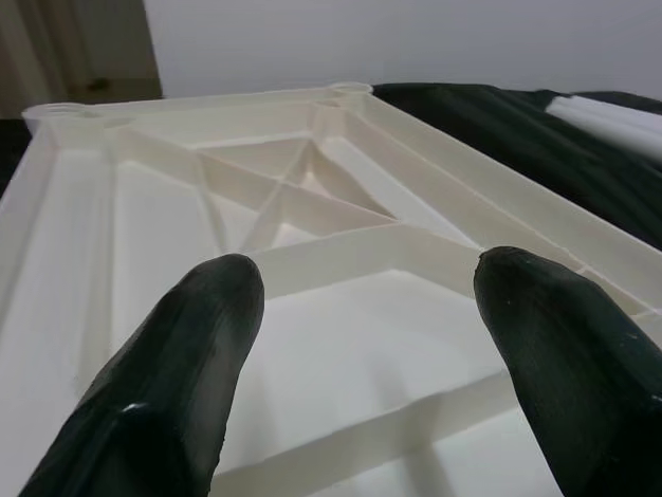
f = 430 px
The photo places the spot at pixel (171, 364) at a depth of 2.4 inches.
Of the pair the spot at pixel (531, 301) and the spot at pixel (436, 426), the one farther out is the spot at pixel (436, 426).
Of the spot at pixel (475, 278) and the spot at pixel (385, 179), the one in front from the camera's view is the spot at pixel (475, 278).
Measured from the camera, the farther of the spot at pixel (549, 356) and the spot at pixel (159, 43) is the spot at pixel (159, 43).
